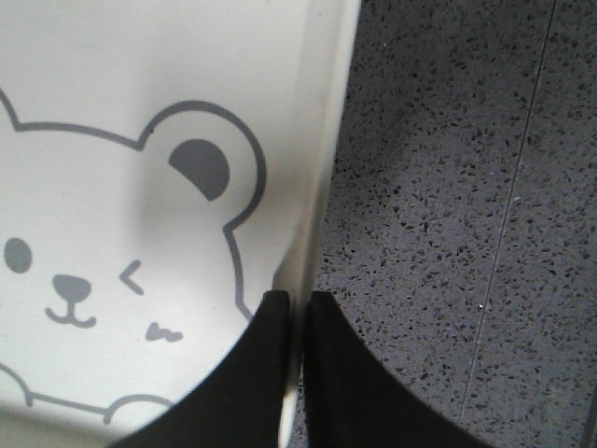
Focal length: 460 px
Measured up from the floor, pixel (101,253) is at 9.3 cm.
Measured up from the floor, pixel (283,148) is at 9.2 cm.
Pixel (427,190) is 0.0 cm above the floor.
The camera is 22.1 cm above the floor.
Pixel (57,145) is 9.6 cm above the floor.
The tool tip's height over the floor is 10.4 cm.
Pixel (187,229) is 9.3 cm above the floor.
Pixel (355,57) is 0.0 cm above the floor.
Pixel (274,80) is 9.2 cm above the floor.
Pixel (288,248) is 9.1 cm above the floor.
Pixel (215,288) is 9.2 cm above the floor.
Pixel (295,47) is 9.1 cm above the floor.
